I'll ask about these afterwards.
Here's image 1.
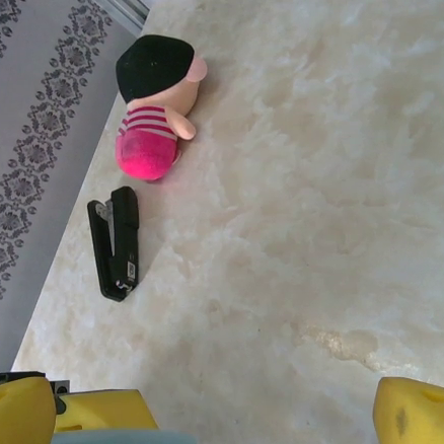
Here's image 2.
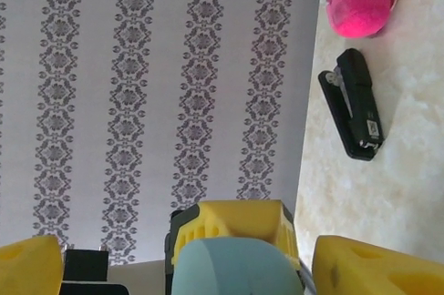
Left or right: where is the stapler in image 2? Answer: right
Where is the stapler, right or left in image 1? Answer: left
